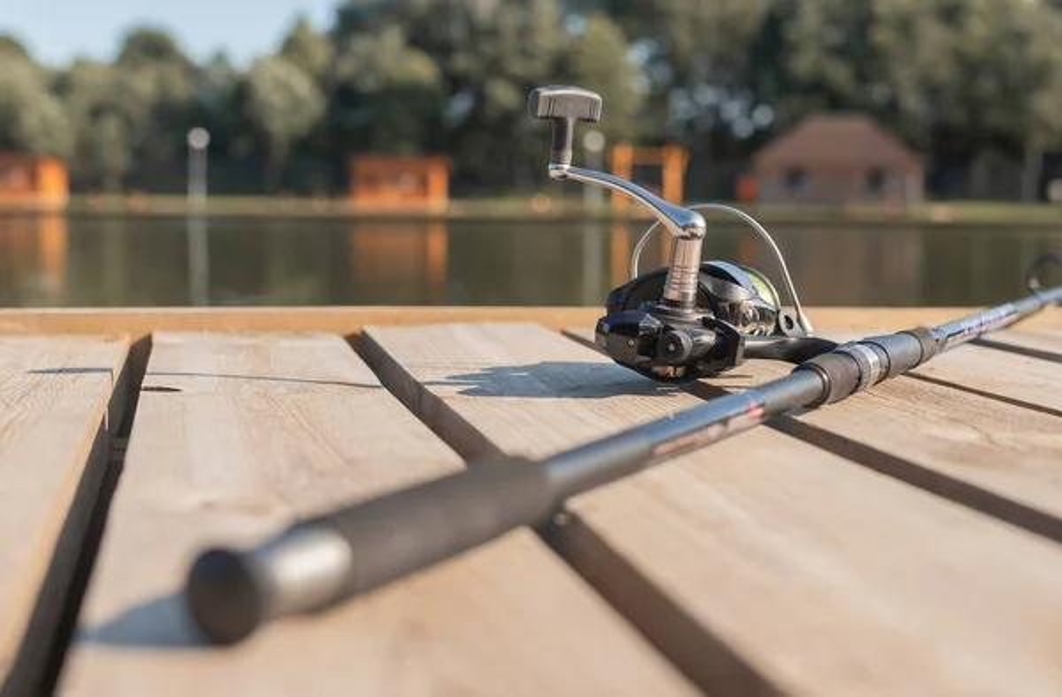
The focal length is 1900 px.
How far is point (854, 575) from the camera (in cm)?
64.4
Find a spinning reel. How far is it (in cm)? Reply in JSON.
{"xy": [687, 289], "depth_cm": 67.4}
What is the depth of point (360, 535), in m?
0.637
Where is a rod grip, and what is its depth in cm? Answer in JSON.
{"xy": [365, 545], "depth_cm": 63.7}
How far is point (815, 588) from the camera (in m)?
0.642
